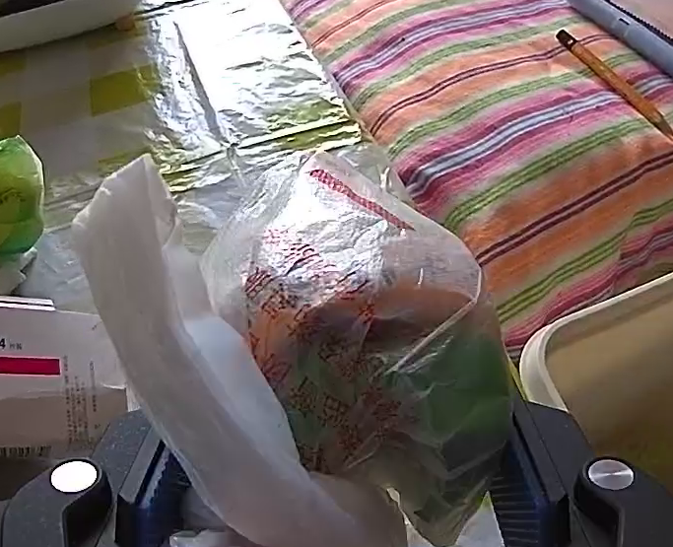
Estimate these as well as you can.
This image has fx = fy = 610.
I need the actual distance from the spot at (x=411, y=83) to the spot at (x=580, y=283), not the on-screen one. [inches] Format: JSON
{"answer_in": 7.5}
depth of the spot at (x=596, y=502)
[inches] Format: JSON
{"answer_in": 2.9}
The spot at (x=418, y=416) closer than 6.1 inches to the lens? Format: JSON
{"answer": true}
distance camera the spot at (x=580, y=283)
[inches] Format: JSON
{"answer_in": 13.5}
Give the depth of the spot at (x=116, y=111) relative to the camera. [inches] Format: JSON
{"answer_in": 15.8}
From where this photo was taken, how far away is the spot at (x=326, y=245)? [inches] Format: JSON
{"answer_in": 4.0}
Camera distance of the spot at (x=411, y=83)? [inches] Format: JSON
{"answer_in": 16.7}
